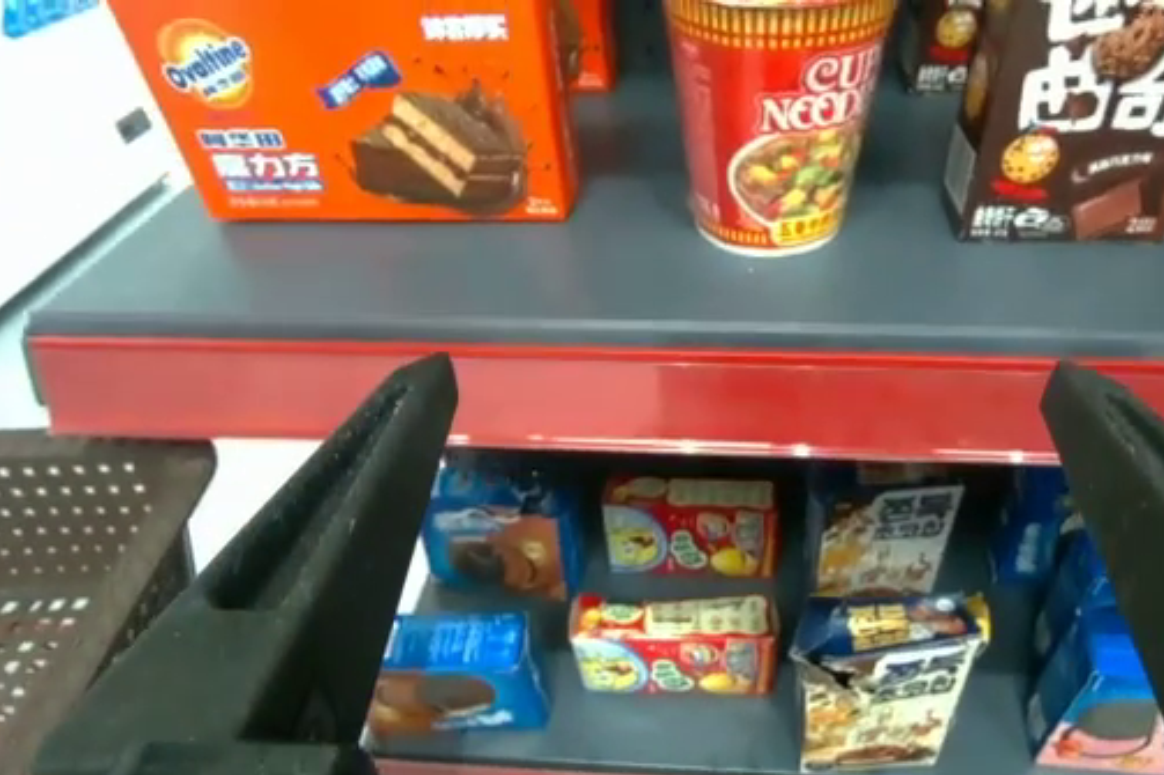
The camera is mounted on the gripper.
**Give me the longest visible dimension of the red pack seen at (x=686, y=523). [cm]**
~15.6 cm

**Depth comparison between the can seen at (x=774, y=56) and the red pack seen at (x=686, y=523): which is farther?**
the red pack

